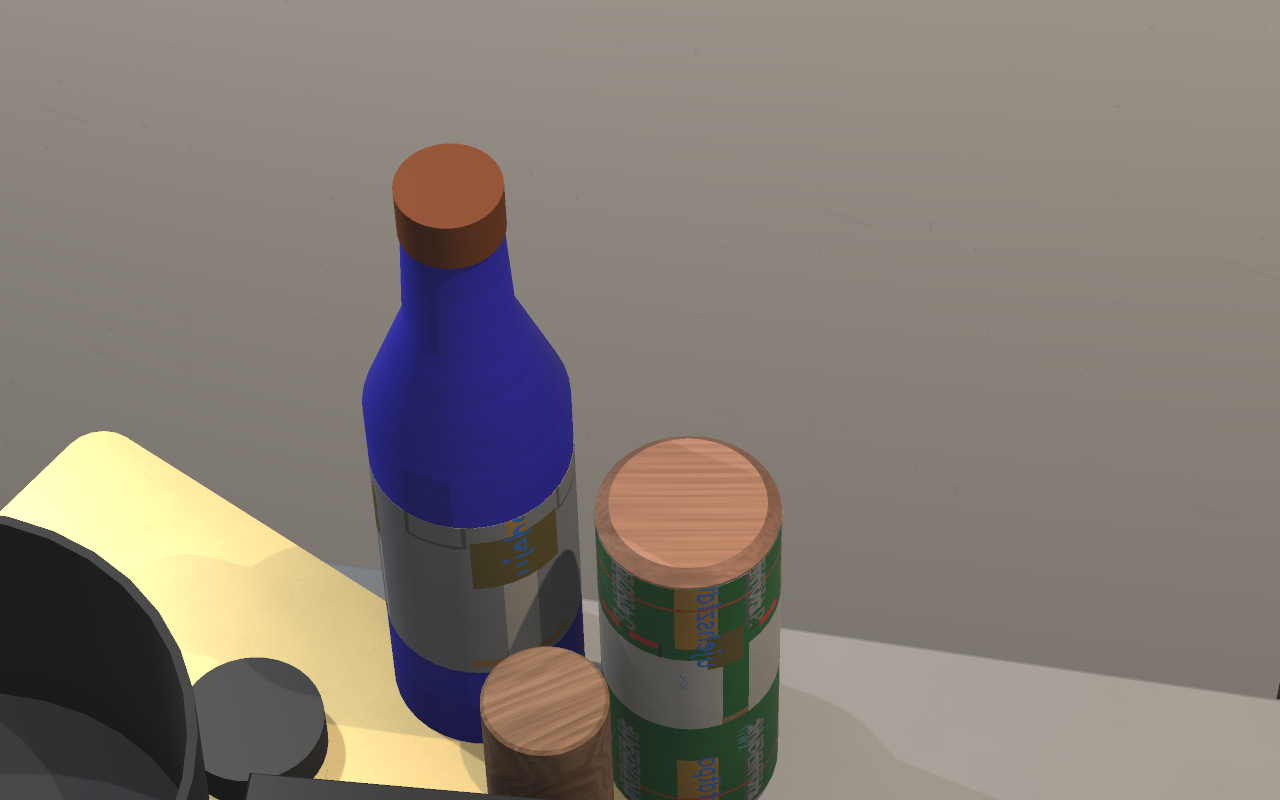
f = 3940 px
1. What's the depth to the can @ column 690, row 619?
a. 1.7 meters
b. 1.1 meters
b
2. How far does the cap @ column 258, row 724 lie from the point of view of this shot?
a. 1.2 meters
b. 0.4 meters
c. 0.9 meters
d. 0.6 meters
a
3. Quick one: depth of the spot at column 723, row 102?
a. 0.7 meters
b. 1.0 meters
c. 2.3 meters
d. 1.5 meters
d
4. Tell me how far into the scene the bottle @ column 468, row 451 sits, measured from the camera.
a. 2.3 meters
b. 1.1 meters
c. 1.6 meters
d. 0.8 meters
b
5. Camera distance of the spot at column 79, row 22?
a. 2.8 meters
b. 1.6 meters
c. 0.9 meters
b
6. How far back from the lens is the spot at column 1189, row 493?
a. 3.0 meters
b. 1.7 meters
b
